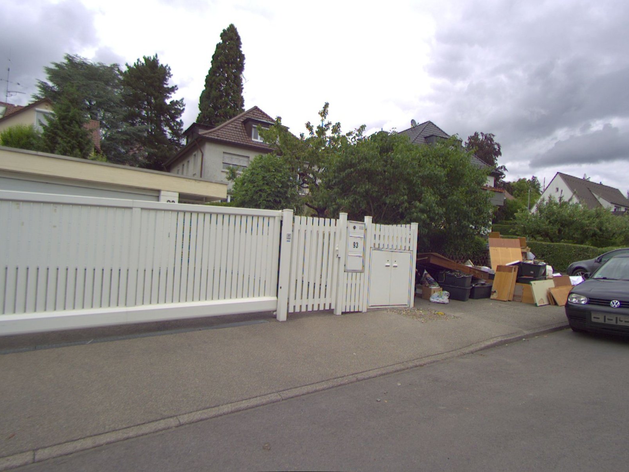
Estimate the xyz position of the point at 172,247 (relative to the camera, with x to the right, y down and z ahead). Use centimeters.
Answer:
(-197, 15, 530)

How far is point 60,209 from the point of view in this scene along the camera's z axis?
4509 millimetres

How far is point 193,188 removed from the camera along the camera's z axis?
37.8ft

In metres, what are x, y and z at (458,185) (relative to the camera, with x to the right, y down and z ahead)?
(3.52, -1.19, 9.55)

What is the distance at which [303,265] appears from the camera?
6.41 meters

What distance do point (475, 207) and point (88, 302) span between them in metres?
9.04

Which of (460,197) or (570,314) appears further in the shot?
(460,197)

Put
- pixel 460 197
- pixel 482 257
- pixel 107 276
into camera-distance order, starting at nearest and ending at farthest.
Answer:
pixel 107 276 → pixel 460 197 → pixel 482 257

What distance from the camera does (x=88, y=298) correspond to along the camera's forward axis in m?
4.68

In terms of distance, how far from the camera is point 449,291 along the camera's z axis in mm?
9360

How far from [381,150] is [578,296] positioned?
16.3 ft

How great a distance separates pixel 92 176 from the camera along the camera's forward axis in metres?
9.92

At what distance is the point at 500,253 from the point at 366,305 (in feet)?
20.5

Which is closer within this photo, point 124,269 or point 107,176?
point 124,269

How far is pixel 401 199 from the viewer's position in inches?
335

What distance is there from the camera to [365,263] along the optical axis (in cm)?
724

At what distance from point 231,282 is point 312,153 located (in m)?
7.93

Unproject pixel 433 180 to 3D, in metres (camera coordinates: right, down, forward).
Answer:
(2.71, -1.22, 8.91)

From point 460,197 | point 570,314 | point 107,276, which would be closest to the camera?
point 107,276

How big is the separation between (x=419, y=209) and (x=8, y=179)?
985 cm

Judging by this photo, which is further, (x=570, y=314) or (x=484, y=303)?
(x=484, y=303)

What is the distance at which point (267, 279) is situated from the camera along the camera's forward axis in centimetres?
621

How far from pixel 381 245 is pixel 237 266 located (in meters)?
2.92
